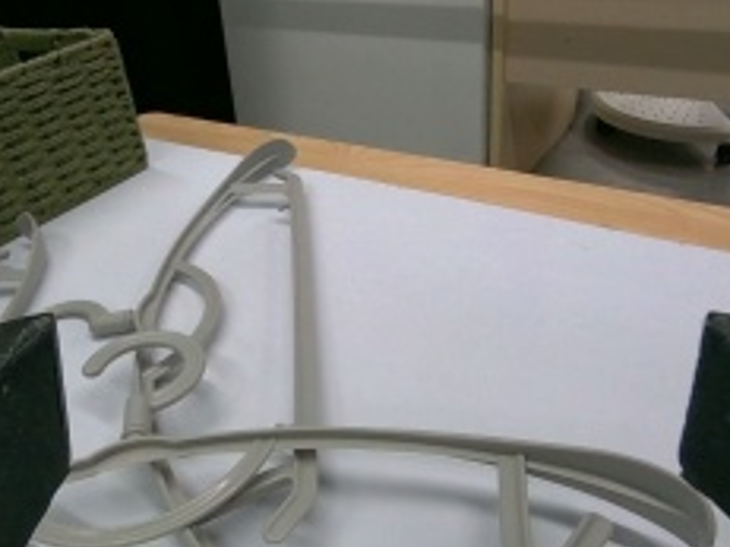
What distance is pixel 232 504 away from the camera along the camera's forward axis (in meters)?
0.278

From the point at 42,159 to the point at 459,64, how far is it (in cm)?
119.7

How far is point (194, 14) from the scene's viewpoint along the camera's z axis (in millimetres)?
1555

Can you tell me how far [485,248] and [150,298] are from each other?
215 millimetres

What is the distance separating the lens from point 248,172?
546 mm

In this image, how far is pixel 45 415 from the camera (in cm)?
8.3

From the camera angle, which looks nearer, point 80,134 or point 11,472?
point 11,472

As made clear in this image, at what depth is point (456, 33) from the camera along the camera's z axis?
1.527m

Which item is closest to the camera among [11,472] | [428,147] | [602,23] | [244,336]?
[11,472]

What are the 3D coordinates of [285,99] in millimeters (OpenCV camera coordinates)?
(-209, -452, 1797)

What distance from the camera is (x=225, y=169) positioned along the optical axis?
587mm

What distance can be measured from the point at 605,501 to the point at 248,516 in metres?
0.148

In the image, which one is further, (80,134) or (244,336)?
(80,134)

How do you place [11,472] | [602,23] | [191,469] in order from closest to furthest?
1. [11,472]
2. [191,469]
3. [602,23]

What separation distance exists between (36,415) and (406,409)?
0.873ft

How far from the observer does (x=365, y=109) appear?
171.7cm

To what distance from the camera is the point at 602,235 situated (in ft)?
1.479

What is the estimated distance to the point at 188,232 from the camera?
482 mm

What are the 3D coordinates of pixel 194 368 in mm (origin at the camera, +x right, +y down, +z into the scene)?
(-93, 51, 365)

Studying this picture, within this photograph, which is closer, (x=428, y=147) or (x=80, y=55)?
(x=80, y=55)

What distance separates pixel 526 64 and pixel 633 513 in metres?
1.395

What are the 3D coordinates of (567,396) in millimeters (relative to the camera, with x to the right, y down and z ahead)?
(96, 59, 334)

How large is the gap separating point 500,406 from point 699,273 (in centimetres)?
16.1
